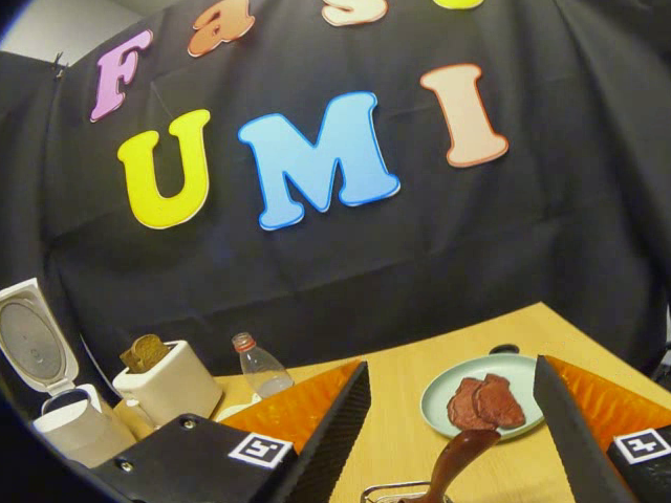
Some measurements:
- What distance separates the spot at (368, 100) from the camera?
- 77.7 cm.
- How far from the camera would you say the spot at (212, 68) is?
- 82.2 cm or so.
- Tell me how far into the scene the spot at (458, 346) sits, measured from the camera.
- 61.2 cm.
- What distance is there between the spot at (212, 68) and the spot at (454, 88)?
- I'd say 71.6 cm.
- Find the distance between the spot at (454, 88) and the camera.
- Close to 73.3 cm.
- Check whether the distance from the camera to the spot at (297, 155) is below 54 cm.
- No
